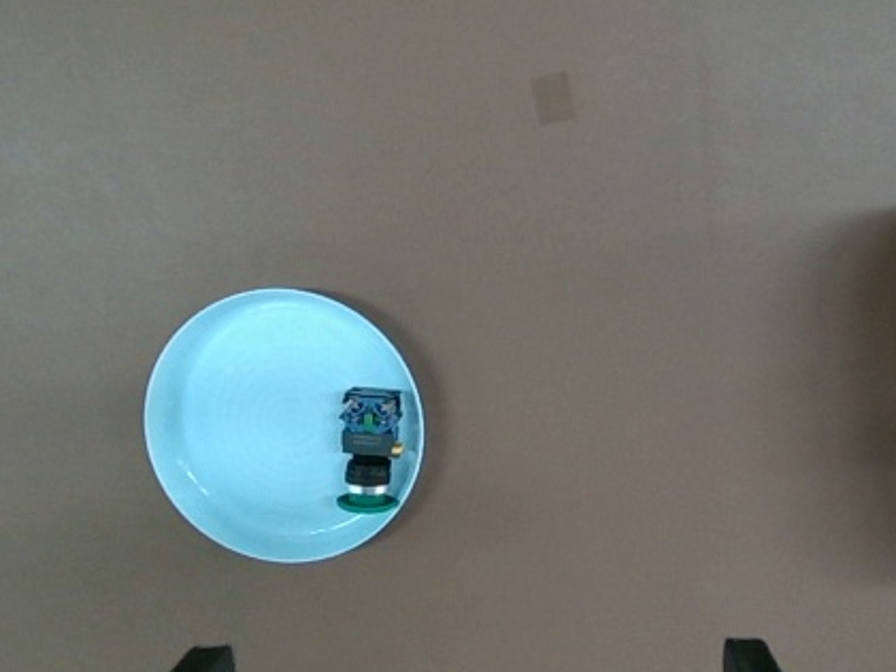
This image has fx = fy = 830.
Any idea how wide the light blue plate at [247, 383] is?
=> 18.2 cm
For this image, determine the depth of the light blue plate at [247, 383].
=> 54.9 cm
